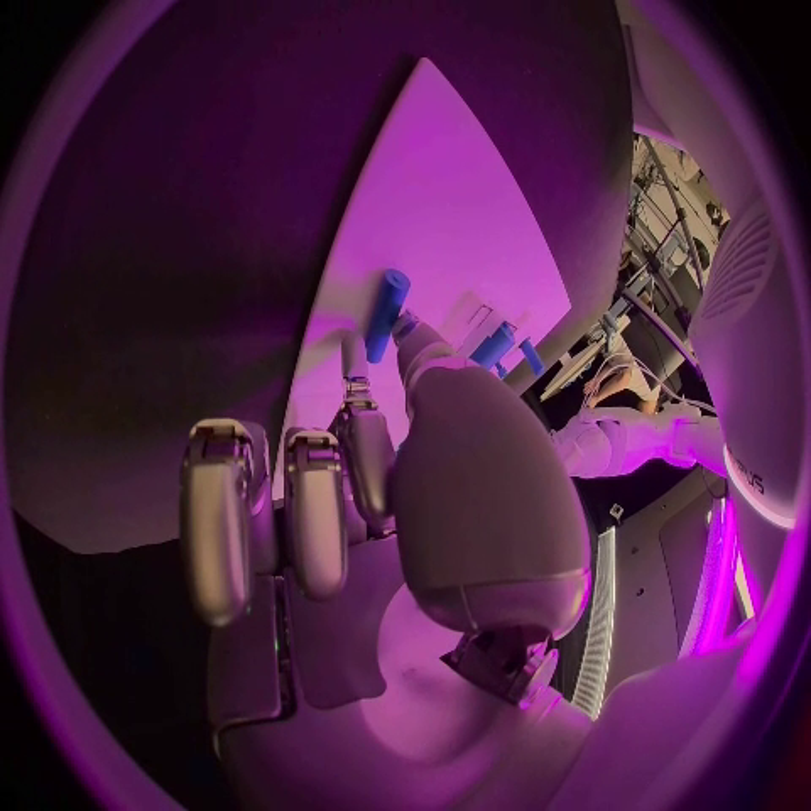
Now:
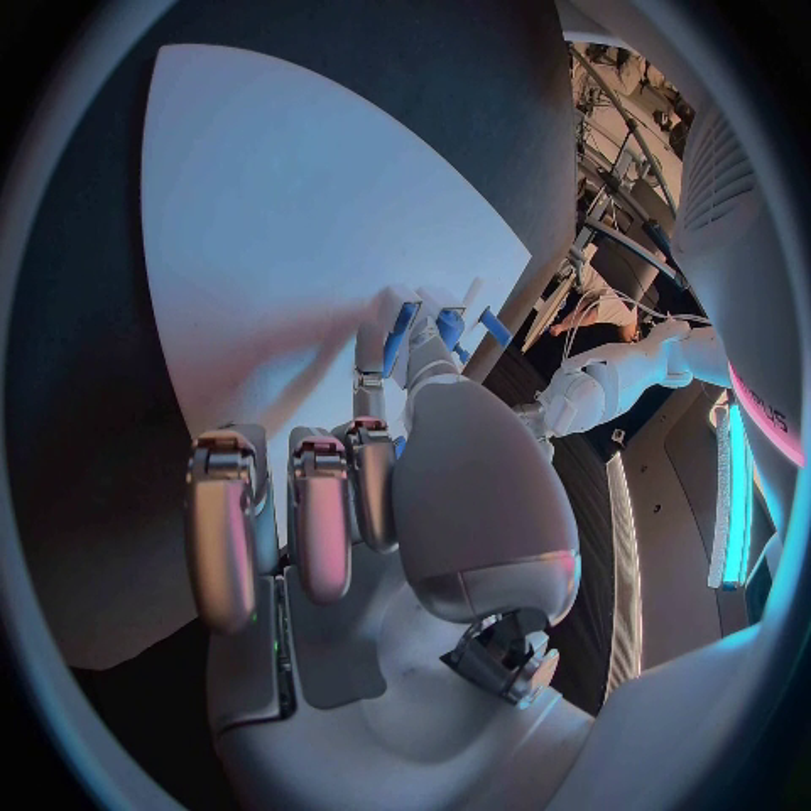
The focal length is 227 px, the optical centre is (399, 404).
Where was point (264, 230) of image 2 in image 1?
[427, 211]
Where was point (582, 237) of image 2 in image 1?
[617, 306]
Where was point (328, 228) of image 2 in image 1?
[458, 230]
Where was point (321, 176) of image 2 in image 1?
[467, 195]
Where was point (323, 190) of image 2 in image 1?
[465, 204]
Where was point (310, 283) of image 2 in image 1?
[434, 261]
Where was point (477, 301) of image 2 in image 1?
[524, 328]
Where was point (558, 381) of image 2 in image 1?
[573, 425]
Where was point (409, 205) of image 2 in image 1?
[504, 236]
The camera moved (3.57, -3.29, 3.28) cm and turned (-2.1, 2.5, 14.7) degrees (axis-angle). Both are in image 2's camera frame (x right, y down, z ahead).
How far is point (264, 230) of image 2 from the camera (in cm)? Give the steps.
In image 1: (427, 211)
Lens distortion: too large to triangulate
Depth by eye ≈ 6.1 cm
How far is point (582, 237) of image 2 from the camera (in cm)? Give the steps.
In image 1: (617, 306)
Lens distortion: too large to triangulate
Depth by eye ≈ 86.5 cm
